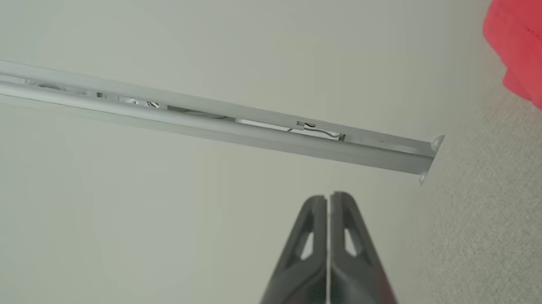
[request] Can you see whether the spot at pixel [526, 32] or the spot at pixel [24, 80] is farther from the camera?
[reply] the spot at pixel [24, 80]
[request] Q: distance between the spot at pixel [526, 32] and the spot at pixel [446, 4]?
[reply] 49.0 centimeters
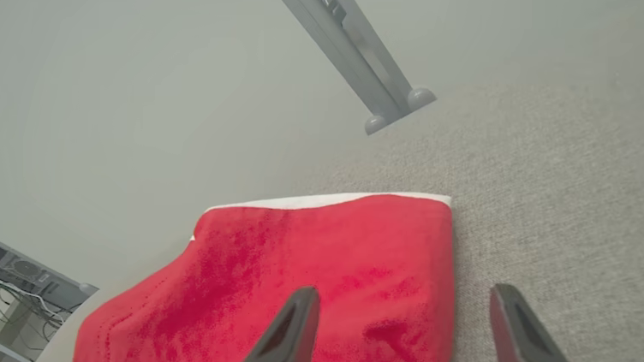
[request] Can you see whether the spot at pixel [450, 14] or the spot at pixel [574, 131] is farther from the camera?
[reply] the spot at pixel [450, 14]
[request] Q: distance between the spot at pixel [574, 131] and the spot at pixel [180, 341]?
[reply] 18.3 centimeters
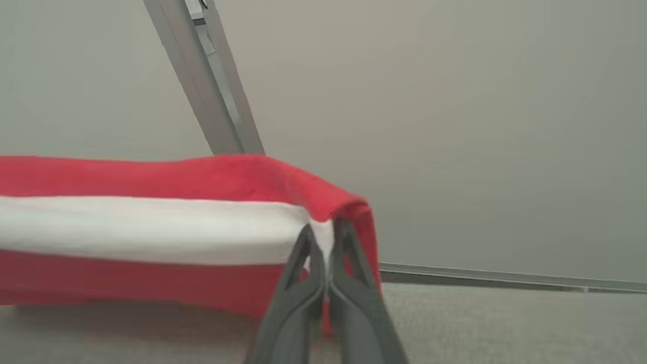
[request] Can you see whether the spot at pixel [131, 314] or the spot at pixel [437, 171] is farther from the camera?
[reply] the spot at pixel [437, 171]
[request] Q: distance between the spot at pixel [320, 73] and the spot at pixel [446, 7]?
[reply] 14.2 centimeters
